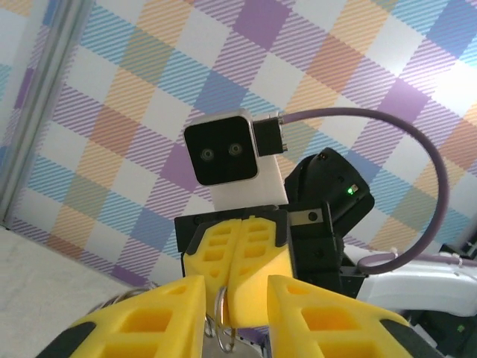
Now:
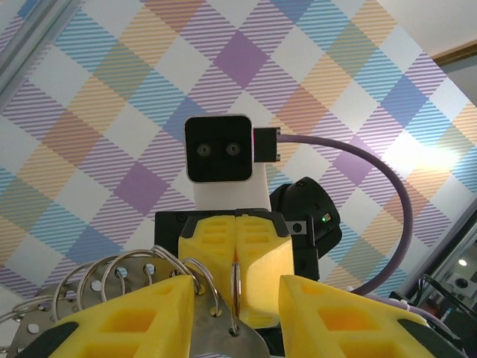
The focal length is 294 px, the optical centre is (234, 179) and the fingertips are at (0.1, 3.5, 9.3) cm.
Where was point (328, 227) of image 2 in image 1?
[356, 197]
